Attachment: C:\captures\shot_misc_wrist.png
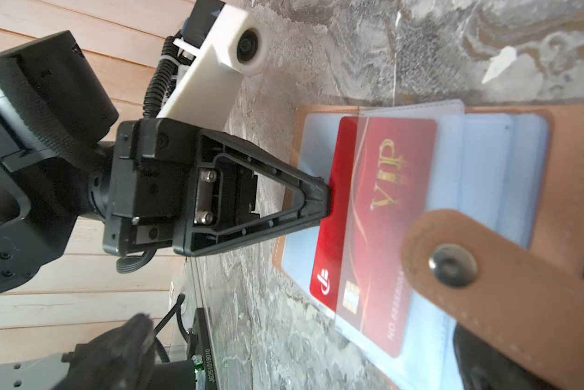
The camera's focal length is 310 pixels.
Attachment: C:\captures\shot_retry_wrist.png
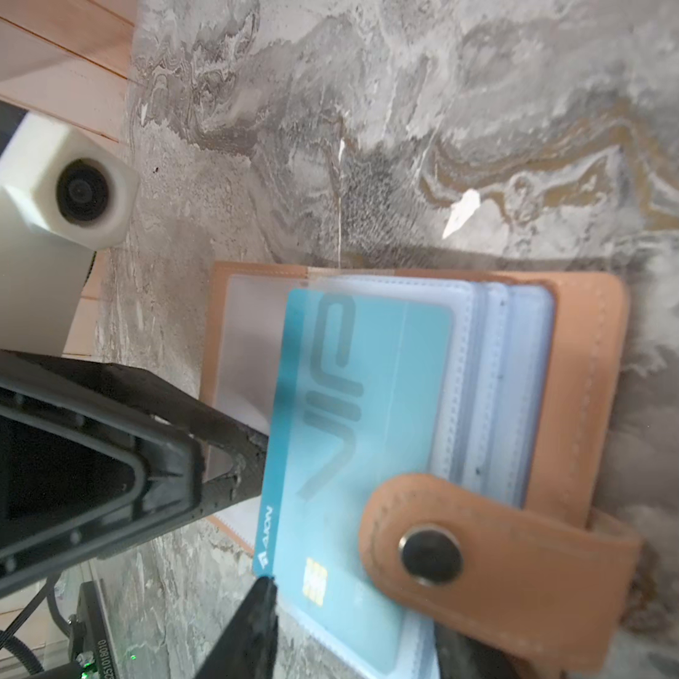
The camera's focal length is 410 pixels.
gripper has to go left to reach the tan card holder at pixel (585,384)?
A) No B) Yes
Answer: A
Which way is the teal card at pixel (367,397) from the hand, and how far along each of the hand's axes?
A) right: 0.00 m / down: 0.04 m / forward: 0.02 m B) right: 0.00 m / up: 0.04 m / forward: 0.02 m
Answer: B
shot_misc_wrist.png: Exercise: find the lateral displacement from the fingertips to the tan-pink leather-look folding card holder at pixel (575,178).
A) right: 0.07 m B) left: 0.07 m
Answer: A
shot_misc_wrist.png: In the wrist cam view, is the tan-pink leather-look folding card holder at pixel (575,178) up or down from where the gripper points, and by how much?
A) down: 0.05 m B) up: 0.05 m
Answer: B
